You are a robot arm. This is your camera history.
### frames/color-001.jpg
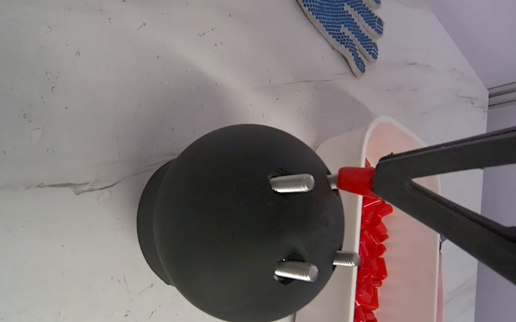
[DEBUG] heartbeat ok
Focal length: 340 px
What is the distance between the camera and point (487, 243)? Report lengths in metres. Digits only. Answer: 0.164
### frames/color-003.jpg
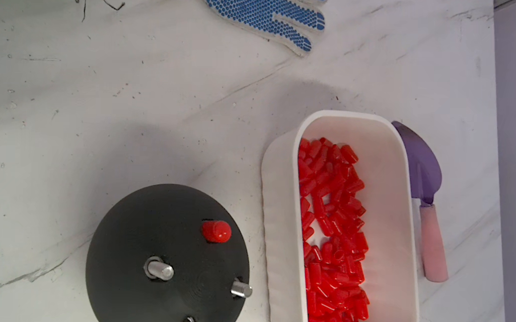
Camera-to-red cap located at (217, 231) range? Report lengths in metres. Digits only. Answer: 0.193
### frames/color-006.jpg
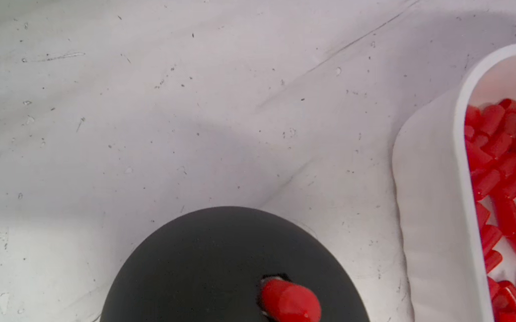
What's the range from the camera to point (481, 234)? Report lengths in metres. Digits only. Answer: 0.260
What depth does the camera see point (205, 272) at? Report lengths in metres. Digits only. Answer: 0.110
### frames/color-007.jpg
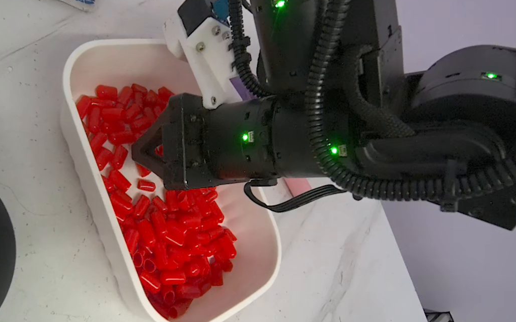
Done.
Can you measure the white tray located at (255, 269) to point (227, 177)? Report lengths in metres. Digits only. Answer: 0.119
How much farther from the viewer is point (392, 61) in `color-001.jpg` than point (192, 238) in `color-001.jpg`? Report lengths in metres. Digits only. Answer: 0.367
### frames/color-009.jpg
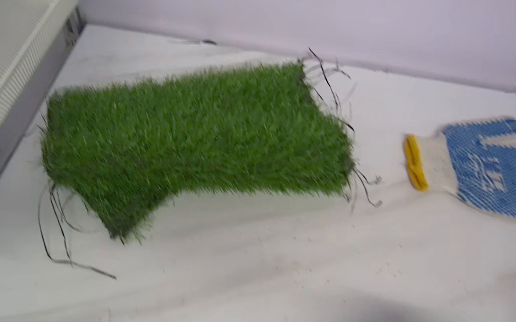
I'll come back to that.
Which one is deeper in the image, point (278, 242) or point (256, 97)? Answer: point (256, 97)
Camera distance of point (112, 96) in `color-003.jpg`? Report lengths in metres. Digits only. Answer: 0.291
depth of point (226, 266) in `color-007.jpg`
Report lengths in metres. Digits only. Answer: 0.354
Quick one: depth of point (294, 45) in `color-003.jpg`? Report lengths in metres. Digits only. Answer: 0.425
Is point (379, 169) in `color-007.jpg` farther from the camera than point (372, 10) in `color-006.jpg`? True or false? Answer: false
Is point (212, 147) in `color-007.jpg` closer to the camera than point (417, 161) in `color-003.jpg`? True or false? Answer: true
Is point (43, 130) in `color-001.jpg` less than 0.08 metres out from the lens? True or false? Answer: false
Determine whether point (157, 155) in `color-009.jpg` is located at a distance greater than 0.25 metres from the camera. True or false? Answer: true
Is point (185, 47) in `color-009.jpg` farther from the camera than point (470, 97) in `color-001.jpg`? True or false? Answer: false
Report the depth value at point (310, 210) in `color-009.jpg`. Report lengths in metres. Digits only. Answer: 0.404
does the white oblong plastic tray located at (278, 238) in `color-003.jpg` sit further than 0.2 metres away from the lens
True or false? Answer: true
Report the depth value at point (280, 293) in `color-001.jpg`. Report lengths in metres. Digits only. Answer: 0.177
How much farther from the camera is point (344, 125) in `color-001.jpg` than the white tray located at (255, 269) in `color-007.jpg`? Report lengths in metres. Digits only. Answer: 0.097
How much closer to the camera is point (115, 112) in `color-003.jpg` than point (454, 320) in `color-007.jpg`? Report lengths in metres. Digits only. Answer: 0.370
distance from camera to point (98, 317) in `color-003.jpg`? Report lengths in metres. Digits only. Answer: 0.192
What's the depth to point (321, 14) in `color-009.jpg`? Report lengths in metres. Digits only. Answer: 0.530
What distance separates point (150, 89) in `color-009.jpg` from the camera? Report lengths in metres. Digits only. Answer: 0.421
